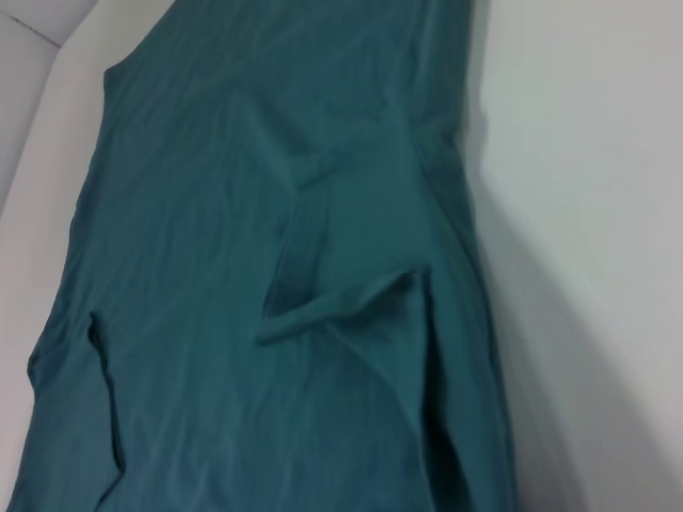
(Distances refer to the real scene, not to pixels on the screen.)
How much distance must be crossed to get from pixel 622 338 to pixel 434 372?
76 millimetres

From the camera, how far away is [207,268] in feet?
1.47

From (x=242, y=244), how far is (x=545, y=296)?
0.23m

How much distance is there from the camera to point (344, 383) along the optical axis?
0.30 m

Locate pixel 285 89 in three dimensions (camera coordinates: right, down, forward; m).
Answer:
(-0.045, -0.122, 0.466)

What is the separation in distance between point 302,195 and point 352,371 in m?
0.13

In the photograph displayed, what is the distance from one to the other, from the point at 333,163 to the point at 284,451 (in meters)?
0.16

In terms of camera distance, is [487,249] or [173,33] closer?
[487,249]

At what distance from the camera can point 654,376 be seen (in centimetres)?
21.2

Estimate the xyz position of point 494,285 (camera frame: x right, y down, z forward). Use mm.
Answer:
(61, 11, 270)

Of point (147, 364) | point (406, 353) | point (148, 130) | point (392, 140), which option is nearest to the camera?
point (406, 353)

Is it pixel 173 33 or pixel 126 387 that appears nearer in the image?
pixel 126 387

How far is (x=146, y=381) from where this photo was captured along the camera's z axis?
448mm

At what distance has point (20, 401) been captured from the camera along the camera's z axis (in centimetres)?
62.6

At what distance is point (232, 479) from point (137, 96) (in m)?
0.52

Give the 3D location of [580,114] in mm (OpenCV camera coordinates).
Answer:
(96, -60, 269)

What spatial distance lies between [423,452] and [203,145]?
14.27 inches

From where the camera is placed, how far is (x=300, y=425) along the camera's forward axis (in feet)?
1.03

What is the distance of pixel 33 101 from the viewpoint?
1136 millimetres

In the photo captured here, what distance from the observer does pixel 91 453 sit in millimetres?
465

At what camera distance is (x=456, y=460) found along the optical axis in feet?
0.81

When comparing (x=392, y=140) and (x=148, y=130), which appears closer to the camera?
(x=392, y=140)

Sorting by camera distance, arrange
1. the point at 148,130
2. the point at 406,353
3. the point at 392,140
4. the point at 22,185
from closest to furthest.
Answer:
1. the point at 406,353
2. the point at 392,140
3. the point at 148,130
4. the point at 22,185
